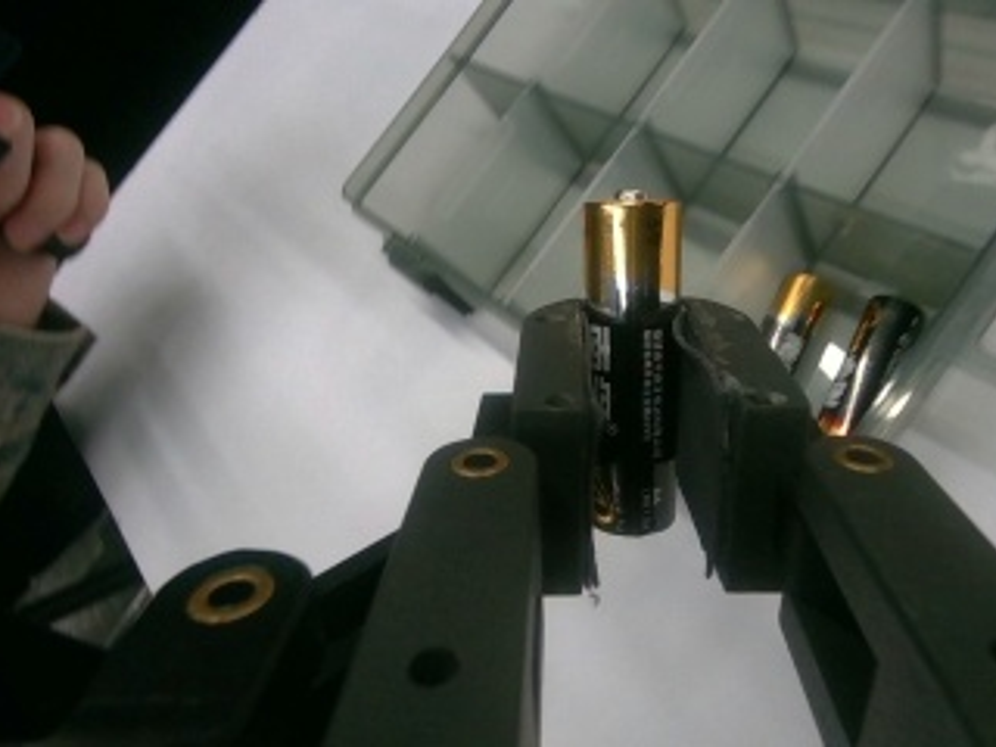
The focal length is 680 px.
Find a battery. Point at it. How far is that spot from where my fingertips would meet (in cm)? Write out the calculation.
Where the fingertips would meet: pixel (634, 412), depth ≈ 11.2 cm
Battery: pixel (633, 225), depth ≈ 8.2 cm
Forward = object depth - fingertip depth = 8.2 - 11.2 = -3.0 cm
Right of the fingertips ≈ -0.3 cm
Down from the fingertips ≈ -2.4 cm
Distance = √(forward² + right² + down²) = √((-3.0)² + (-0.3)² + (-2.4)²) = 3.9 cm
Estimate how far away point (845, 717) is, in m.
0.063
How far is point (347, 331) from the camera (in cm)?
27.6
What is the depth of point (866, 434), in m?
0.137
